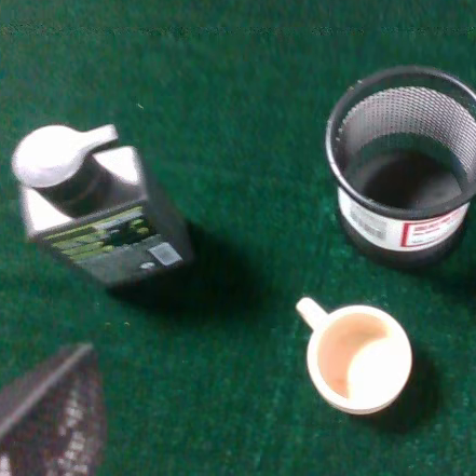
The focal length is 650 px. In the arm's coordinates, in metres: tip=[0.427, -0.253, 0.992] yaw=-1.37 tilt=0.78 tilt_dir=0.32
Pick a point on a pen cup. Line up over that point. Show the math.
Pen cup: at (411, 167)
Going straight down, the gripper lands at: (391, 449)
Gap right in the image ≈ 0.021 m
Gap up in the image ≈ 0.176 m
Image right, in the arm's axes = (cos(yaw), sin(yaw)) = (cos(-1.37), sin(-1.37)) = (0.199, -0.980)
Image up, in the arm's axes = (-sin(yaw), cos(yaw)) = (0.980, 0.199)
Move = gap right · image right + gap up · image up = 0.021 · (0.199, -0.980) + 0.176 · (0.980, 0.199) = (0.177, 0.014) m
New position = tip + move = (0.427, -0.253) + (0.177, 0.014) = (0.604, -0.239) m
Distance to move = √(0.177² + 0.014²) = 0.178 m
Lined up already (within 0.02 m)? 0.178 ≥ 0.02, so no
